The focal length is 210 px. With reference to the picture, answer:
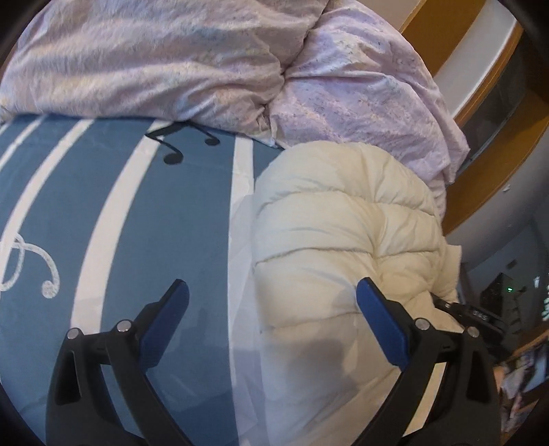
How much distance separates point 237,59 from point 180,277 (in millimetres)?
295

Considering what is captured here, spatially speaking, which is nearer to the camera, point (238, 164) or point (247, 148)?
point (238, 164)

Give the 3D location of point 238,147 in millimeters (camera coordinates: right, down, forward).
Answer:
(-52, -114, 295)

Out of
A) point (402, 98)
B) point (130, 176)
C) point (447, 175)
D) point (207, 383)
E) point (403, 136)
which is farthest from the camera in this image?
point (447, 175)

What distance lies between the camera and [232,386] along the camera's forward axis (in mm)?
123

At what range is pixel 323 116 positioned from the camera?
1.016ft

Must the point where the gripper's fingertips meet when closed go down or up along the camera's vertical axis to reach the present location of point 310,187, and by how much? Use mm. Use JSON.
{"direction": "up", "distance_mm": 65}

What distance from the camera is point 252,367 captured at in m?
0.139

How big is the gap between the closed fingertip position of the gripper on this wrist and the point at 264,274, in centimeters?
2.1

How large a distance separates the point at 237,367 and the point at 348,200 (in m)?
0.158

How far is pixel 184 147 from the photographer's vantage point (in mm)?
247

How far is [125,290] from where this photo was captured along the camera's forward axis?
12.9 centimetres

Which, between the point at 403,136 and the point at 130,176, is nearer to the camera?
the point at 130,176

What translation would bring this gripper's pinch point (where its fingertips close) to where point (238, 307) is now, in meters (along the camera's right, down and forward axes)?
(-0.029, 0.035, 0.035)

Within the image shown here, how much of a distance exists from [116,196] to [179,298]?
14.6 centimetres

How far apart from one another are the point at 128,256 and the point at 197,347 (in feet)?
0.304

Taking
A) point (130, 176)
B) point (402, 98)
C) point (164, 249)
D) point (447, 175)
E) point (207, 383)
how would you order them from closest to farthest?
point (207, 383) → point (164, 249) → point (130, 176) → point (402, 98) → point (447, 175)

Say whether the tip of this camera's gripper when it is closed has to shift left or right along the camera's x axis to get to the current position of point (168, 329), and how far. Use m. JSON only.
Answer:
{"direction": "left", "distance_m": 0.048}

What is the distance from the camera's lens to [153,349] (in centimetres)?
6.4

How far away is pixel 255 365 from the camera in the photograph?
141 mm

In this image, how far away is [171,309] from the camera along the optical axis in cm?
8.7

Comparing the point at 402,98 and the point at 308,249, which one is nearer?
the point at 308,249

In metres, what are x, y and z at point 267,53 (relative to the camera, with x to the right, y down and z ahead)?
(-0.009, -0.256, 0.240)

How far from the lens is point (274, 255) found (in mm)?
152

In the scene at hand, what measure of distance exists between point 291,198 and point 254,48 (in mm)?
243

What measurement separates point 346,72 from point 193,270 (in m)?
0.340

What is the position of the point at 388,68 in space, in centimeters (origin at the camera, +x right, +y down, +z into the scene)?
(20.3, -27.4, 25.2)
